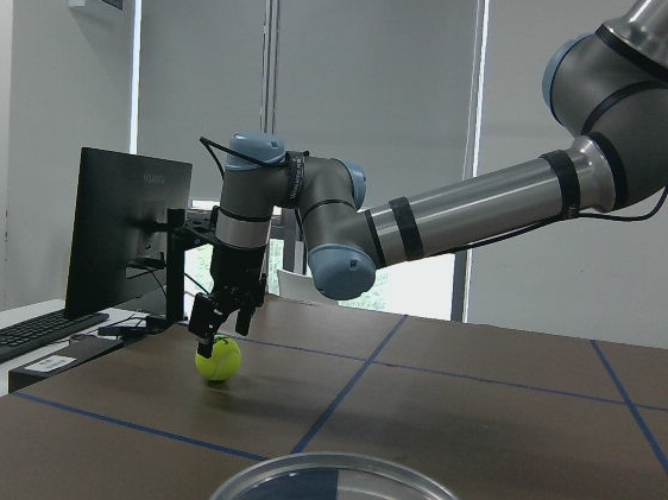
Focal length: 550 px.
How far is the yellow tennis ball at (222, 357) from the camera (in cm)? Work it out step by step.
Real size ≈ 6.6 cm
Edges: (203, 376), (236, 344)
Size in the image = √((236 - 203)² + (376 - 344)²) = 46 px
Depth = focal length × real size / size in the image = 550 × 6.6 / 46 = 78.9 cm
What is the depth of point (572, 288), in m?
2.197
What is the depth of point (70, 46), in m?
2.341
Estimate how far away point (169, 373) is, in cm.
84.4
